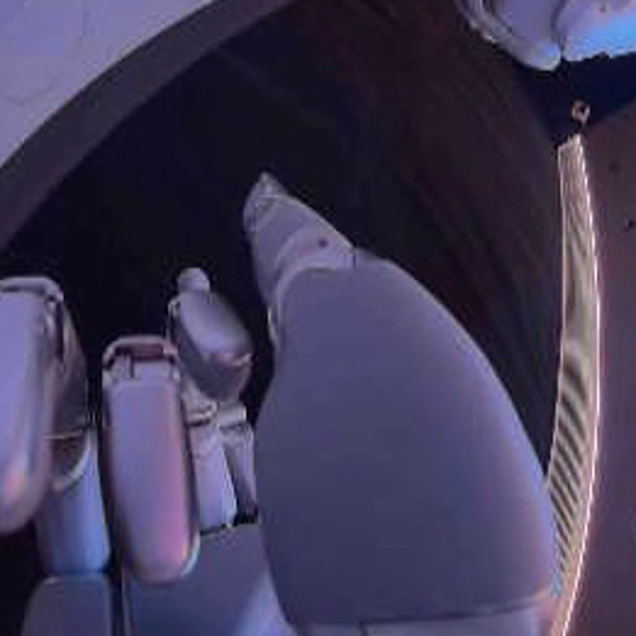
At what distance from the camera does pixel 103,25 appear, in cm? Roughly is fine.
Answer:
16 cm
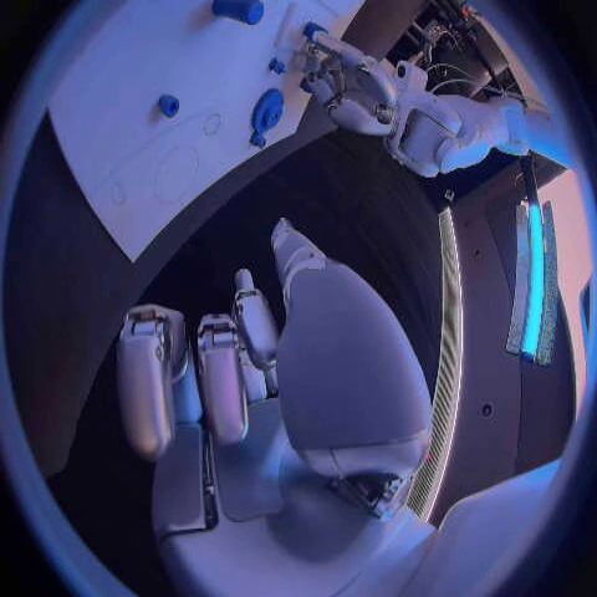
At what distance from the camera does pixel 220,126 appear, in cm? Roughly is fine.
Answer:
16 cm
